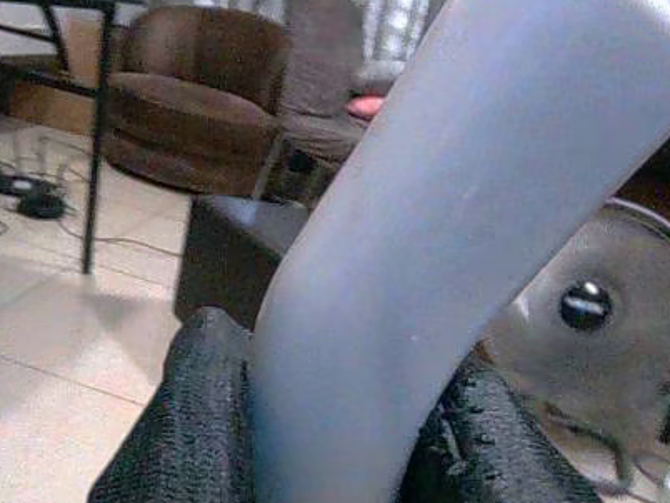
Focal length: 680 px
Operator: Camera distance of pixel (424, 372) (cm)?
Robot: About 6.9 cm.
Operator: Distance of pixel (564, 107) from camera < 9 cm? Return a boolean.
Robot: true
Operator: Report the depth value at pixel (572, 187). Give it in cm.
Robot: It's 6.8 cm away.
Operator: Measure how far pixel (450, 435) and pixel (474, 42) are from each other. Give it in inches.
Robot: They're about 1.5 in apart.
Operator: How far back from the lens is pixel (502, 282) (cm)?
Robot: 6.9 cm from the camera.
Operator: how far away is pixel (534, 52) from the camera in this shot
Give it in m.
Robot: Pixel (534, 52) sits about 0.066 m away.
